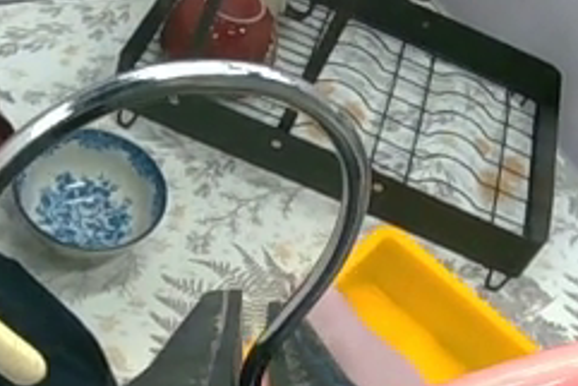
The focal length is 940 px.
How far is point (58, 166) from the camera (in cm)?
76.9
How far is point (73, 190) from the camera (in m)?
0.772
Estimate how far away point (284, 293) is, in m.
0.790
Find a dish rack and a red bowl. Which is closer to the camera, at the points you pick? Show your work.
Dish rack: at (454, 111), depth: about 98.5 cm
Red bowl: at (241, 27), depth: about 83.9 cm
Depths: 83.9 < 98.5
Answer: red bowl
